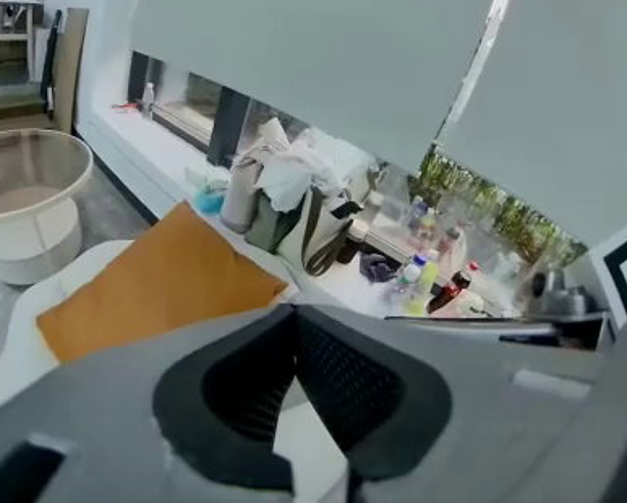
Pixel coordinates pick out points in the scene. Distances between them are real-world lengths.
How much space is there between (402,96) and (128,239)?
1.31 metres

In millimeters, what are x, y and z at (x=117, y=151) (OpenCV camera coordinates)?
(-1065, -486, 1013)

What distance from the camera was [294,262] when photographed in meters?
0.77

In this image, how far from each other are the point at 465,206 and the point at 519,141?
0.54 metres

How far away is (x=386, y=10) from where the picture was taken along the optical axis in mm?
474

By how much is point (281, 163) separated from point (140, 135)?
3.011ft

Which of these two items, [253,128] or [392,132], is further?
[253,128]

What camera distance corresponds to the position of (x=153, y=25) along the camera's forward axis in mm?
763

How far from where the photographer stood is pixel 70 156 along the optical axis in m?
0.65

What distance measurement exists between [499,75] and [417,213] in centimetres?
72.4

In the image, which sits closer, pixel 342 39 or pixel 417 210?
pixel 342 39

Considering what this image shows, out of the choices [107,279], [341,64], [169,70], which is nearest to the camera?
[107,279]

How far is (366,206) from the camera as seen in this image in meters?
1.18

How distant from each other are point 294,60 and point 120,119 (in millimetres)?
1129

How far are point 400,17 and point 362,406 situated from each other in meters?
0.83

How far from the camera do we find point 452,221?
1085 millimetres

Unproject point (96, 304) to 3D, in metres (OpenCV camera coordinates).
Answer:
(-0.492, 0.152, 0.462)

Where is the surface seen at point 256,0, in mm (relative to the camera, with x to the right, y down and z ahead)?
(-192, -876, 567)

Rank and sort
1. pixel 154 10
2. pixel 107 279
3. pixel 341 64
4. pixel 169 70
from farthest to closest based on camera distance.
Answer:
pixel 169 70, pixel 154 10, pixel 341 64, pixel 107 279

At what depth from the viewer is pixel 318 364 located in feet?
0.32

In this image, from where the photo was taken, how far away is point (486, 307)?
99.1 centimetres

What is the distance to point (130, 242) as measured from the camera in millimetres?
666
